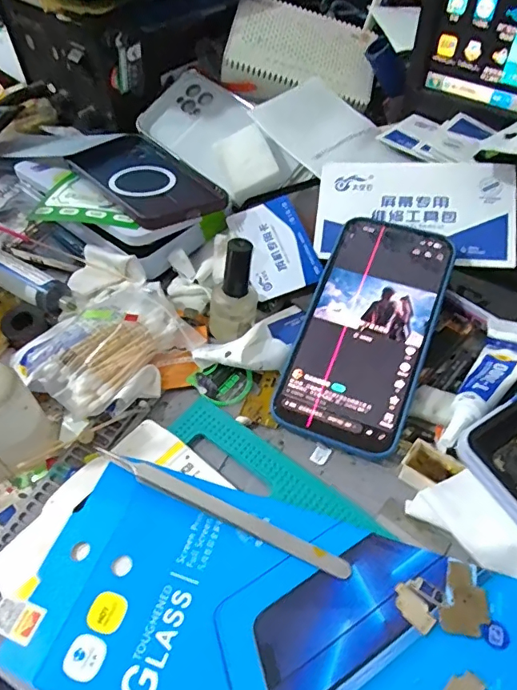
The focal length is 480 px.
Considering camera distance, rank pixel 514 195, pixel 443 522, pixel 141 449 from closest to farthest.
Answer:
pixel 443 522 < pixel 141 449 < pixel 514 195

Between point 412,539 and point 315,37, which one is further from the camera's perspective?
point 315,37

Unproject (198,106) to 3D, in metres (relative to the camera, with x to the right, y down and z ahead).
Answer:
(-0.058, -0.230, 0.467)

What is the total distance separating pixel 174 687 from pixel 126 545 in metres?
0.069

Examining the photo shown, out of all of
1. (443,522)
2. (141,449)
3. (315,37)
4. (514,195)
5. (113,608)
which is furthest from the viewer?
(315,37)

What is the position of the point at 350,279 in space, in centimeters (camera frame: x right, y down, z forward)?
(6.4, -4.5, 33.6)

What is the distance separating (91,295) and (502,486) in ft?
0.982

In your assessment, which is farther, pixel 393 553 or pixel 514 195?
pixel 514 195

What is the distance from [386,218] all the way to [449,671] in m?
0.283

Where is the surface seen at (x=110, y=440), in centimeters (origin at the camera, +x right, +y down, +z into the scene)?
(-9.3, 6.0, 30.6)

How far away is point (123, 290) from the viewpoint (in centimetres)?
36.5

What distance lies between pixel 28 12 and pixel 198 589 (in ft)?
1.828

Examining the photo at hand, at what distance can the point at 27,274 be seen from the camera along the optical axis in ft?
1.174

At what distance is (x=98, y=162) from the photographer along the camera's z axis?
1.408ft

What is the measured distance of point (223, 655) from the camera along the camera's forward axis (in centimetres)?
22.0

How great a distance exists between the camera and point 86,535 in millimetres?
260

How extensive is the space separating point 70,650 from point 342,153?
14.87 inches

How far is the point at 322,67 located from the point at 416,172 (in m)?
0.169

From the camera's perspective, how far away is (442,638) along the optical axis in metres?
0.221

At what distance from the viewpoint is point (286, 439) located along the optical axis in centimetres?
30.5

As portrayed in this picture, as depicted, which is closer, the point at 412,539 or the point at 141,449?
the point at 412,539

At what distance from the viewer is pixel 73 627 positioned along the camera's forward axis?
0.752 ft

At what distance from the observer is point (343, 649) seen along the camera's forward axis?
222 millimetres
